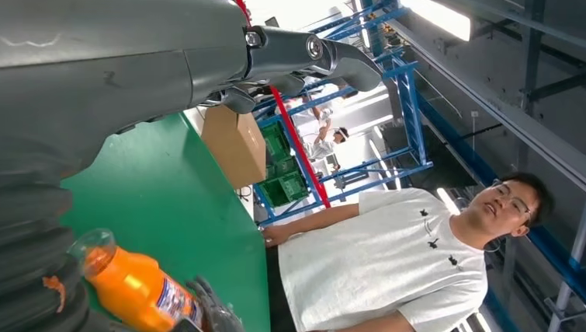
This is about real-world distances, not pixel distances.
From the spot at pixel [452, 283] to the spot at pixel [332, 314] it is 36.1 cm.
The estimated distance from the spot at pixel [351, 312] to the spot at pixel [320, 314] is 9.2 cm.
